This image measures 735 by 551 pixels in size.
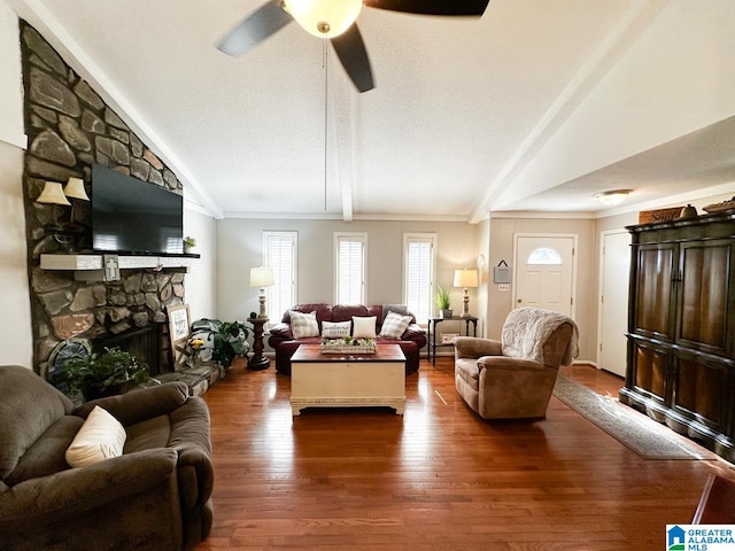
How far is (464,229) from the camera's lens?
5.55 m

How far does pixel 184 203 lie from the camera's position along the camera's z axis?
430 cm

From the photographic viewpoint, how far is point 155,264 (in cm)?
329

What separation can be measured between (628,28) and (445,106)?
1310mm

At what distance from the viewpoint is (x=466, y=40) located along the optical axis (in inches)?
93.0

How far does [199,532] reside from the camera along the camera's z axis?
1.69 m

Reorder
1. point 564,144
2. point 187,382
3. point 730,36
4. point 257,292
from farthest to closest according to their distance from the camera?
point 257,292, point 187,382, point 564,144, point 730,36

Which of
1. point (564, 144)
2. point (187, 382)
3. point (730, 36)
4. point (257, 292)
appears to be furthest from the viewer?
point (257, 292)

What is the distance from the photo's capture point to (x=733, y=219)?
2.57 meters

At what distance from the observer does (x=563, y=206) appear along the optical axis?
14.3 ft

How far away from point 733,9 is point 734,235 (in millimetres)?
1711

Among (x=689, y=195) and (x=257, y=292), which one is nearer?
(x=689, y=195)

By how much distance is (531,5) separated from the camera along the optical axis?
210 cm

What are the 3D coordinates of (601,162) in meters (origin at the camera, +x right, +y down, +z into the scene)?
(1.87, -0.90, 2.61)

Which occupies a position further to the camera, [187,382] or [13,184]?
[187,382]

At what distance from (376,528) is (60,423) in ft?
6.30

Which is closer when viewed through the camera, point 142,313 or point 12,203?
point 12,203

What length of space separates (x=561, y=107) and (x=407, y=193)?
2181 mm

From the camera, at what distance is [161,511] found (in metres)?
1.54

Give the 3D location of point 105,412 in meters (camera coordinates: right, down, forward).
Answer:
(-1.59, 0.83, 1.98)

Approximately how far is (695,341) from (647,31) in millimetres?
2552

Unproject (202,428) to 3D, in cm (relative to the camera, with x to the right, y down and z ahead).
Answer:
(-108, 101, 215)

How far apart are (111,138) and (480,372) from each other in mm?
4085
